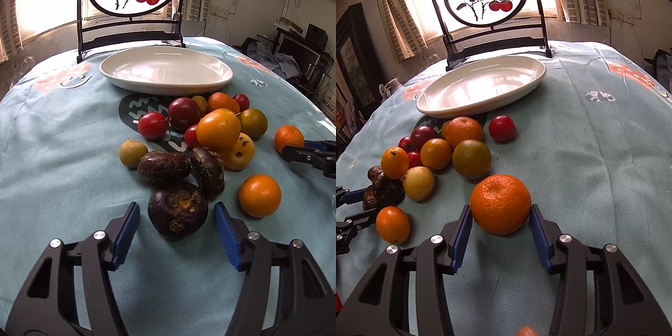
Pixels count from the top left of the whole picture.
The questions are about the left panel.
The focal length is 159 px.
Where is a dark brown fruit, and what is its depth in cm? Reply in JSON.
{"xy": [177, 210], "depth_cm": 10.3}
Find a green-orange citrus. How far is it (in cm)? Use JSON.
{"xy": [253, 123], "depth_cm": 17.6}
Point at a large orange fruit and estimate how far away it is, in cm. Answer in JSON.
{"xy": [218, 130], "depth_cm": 11.9}
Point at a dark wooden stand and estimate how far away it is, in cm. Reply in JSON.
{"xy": [130, 33], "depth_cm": 38.3}
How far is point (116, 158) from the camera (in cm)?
15.2
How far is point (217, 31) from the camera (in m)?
0.942
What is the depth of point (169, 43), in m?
0.503
